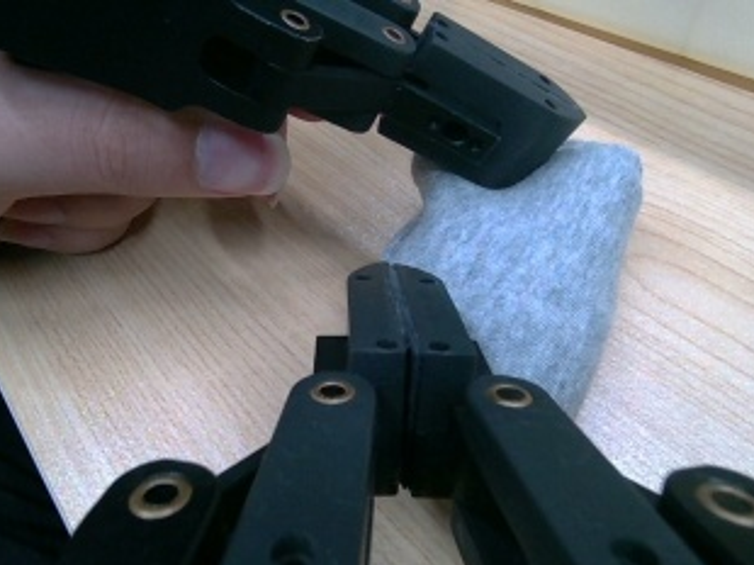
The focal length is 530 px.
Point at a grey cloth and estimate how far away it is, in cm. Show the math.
Location: (521, 244)
Opposite edges: (416, 219), (617, 286)
Apparent size = √((617 − 416)² + (286 − 219)²) = 212 px
True size ≈ 3.9 cm
Distance = focal length × true size / apparent size = 530 × 3.9 / 212 = 9.8 cm
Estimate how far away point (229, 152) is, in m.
0.108
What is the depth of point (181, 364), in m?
0.132
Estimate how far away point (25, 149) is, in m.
0.106
